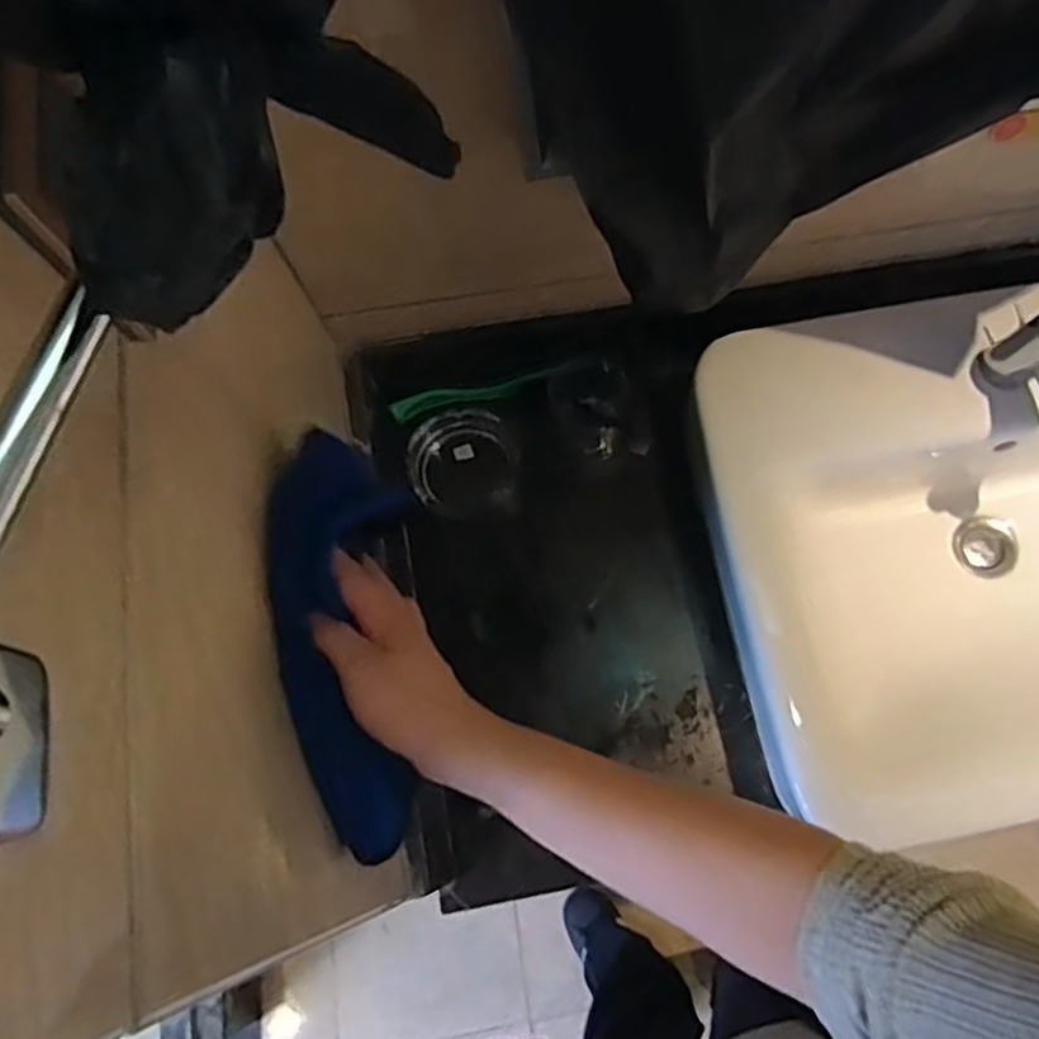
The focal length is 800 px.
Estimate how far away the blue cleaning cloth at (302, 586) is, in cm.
46.8
